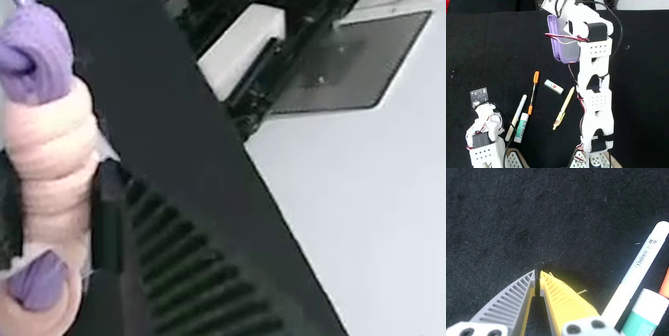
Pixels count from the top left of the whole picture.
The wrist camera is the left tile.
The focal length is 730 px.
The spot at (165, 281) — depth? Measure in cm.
10.3cm.
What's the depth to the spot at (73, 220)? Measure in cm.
13.4cm.
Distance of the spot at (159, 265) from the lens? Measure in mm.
106mm.
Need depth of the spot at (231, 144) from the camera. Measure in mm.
401mm.
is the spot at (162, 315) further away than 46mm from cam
Yes.
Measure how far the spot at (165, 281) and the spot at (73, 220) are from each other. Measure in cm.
3.7cm.
